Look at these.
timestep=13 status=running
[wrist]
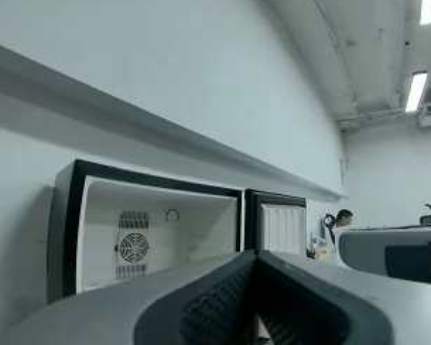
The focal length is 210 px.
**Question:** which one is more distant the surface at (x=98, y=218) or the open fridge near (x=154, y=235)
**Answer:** open fridge near (x=154, y=235)

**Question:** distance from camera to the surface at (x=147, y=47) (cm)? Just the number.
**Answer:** 65.9

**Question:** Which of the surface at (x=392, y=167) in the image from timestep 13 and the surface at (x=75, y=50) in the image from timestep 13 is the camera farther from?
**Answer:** surface at (x=392, y=167) in the image from timestep 13

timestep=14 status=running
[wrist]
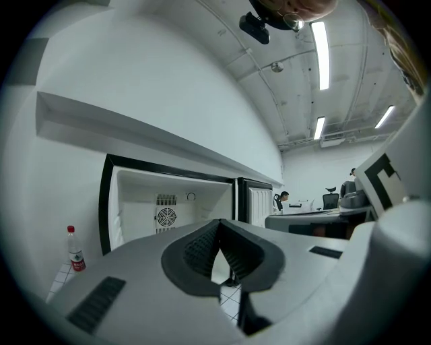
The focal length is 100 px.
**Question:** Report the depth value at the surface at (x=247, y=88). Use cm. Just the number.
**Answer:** 160.7

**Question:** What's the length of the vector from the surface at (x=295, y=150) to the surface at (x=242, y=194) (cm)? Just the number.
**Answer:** 488.3

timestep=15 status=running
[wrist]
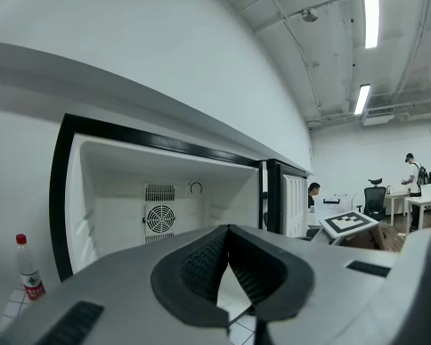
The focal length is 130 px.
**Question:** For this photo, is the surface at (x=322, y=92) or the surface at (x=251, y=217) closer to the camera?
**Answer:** surface at (x=251, y=217)

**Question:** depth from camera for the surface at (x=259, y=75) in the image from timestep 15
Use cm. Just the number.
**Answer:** 105.2

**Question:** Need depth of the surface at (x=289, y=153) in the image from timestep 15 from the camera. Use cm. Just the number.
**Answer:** 149.5

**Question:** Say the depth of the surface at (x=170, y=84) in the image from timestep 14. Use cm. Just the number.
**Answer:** 48.9

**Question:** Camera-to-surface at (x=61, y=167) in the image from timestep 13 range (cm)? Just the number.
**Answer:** 57.6

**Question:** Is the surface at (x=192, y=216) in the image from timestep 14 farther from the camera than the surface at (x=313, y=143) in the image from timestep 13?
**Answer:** nope

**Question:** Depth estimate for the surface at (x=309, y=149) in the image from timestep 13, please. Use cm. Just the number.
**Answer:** 201.3

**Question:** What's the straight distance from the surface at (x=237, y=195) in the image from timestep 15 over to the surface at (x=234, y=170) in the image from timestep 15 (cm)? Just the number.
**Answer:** 9.6

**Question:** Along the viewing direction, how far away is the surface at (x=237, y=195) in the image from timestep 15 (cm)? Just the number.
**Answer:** 38.4

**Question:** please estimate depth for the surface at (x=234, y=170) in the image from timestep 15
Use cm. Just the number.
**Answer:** 32.3

